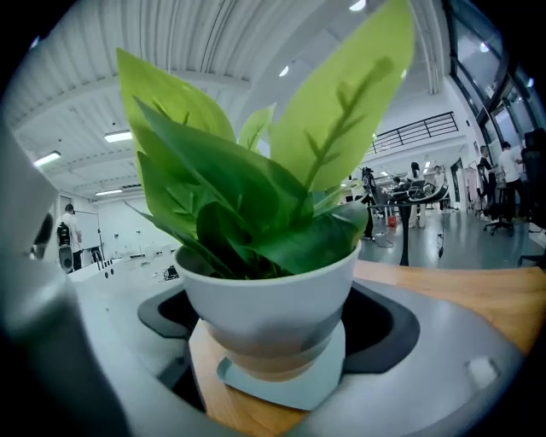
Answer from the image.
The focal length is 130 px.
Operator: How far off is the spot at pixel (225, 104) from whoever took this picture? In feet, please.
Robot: 5.3 feet.
